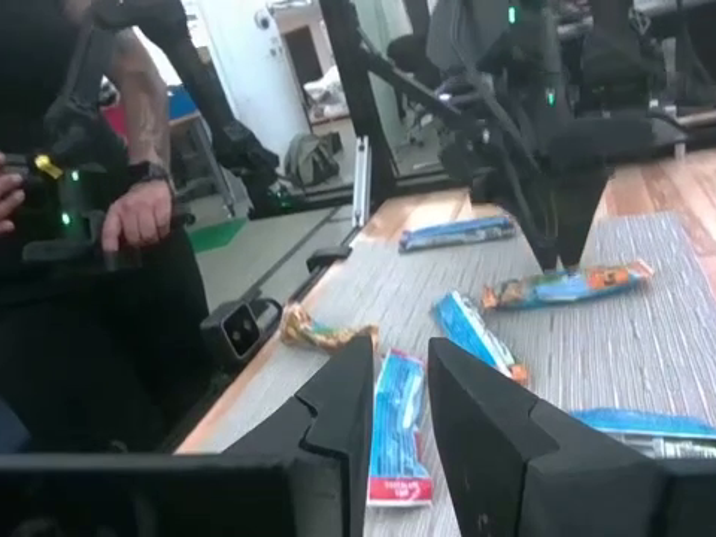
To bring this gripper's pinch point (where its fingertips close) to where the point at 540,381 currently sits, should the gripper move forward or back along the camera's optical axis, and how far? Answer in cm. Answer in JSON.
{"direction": "forward", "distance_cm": 22.2}

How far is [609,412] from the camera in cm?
27.1

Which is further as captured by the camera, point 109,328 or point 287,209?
point 287,209

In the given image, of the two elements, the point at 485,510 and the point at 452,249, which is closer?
the point at 485,510

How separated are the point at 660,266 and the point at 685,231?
0.069m

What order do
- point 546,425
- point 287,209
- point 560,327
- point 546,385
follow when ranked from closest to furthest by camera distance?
point 546,425
point 546,385
point 560,327
point 287,209

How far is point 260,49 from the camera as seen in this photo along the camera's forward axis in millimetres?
3521

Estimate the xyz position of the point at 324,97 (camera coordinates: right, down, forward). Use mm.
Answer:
(-284, -1439, 4090)

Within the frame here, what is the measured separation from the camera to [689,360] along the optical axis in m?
0.310

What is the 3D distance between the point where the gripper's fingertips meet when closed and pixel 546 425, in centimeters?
4.7

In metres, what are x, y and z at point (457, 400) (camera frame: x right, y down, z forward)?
(0.017, 0.022, 0.083)

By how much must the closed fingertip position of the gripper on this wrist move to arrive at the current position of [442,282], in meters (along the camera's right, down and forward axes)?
(0.076, -0.005, 0.386)

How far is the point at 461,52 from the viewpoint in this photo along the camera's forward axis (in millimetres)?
351

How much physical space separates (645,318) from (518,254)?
0.528 ft

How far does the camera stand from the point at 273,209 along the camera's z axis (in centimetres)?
89.6

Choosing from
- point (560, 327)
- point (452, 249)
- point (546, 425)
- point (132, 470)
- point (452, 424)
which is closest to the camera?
point (132, 470)

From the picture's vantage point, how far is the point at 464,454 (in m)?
0.080

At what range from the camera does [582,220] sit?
0.381m

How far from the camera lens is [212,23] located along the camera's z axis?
334.0 centimetres

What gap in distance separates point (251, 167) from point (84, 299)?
1.162 feet

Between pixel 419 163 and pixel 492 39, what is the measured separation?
49.1 cm

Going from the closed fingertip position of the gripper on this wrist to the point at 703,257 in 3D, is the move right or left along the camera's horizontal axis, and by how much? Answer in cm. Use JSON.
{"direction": "right", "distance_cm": 28.2}

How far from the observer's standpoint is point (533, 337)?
1.229 ft

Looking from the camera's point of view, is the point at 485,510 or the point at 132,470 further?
the point at 485,510

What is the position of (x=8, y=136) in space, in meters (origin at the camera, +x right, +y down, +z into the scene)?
(-0.413, -0.156, 0.565)

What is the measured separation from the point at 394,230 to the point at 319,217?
249 millimetres

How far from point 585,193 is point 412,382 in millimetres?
197
